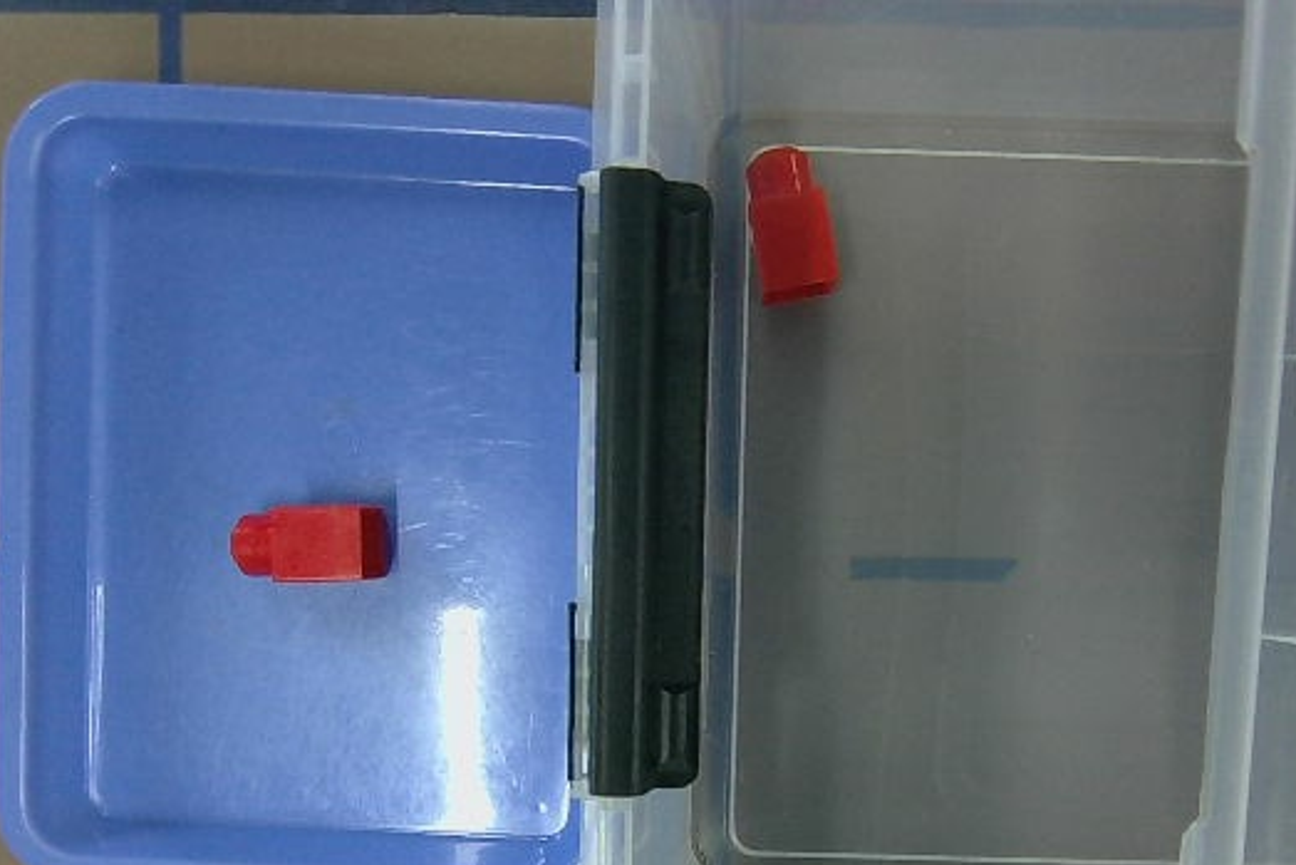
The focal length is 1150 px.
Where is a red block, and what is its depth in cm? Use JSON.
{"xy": [308, 544], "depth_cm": 46.8}
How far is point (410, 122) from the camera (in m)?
0.472
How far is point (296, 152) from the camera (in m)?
0.484
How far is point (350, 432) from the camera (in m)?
0.500
